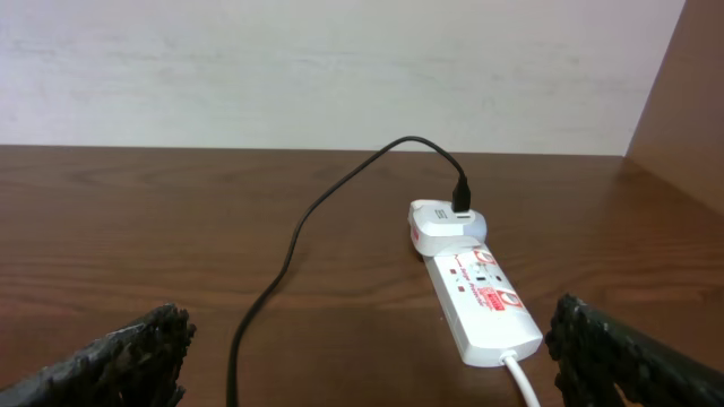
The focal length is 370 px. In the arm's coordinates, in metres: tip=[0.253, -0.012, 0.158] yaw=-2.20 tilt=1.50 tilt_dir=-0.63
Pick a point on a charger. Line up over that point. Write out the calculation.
Charger: at (296, 231)
Where the gripper would land: below the image
Error right in the image ≈ -0.063 m
Error up in the image ≈ 0.265 m
Image right, in the arm's axes = (cos(yaw), sin(yaw)) = (cos(-2.20), sin(-2.20)) = (-0.589, -0.808)
Image up, in the arm's axes = (-sin(yaw), cos(yaw)) = (0.808, -0.589)
Move = error right × image right + error up × image up = -0.063 × (-0.589, -0.808) + 0.265 × (0.808, -0.589) = (0.251, -0.105) m
New position = tip + move = (0.253, -0.012) + (0.251, -0.105) = (0.504, -0.117) m
Distance to move = √(0.251² + (-0.105)²) = 0.272 m
Lined up before the move (within 0.02 m)? 0.272 ≥ 0.02, so no
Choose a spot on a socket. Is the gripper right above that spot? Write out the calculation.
Socket: at (481, 300)
Where the gripper would land: below the image
Error right in the image ≈ 0.104 m
Error up in the image ≈ 0.158 m
Image right, in the arm's axes = (cos(yaw), sin(yaw)) = (cos(-2.20), sin(-2.20)) = (-0.589, -0.808)
Image up, in the arm's axes = (-sin(yaw), cos(yaw)) = (0.808, -0.589)
Move = error right × image right + error up × image up = 0.104 × (-0.589, -0.808) + 0.158 × (0.808, -0.589) = (0.066, -0.177) m
New position = tip + move = (0.253, -0.012) + (0.066, -0.177) = (0.319, -0.189) m
Distance to move = √(0.066² + (-0.177)²) = 0.189 m
Lined up (within 0.02 m)? 0.189 ≥ 0.02, so no
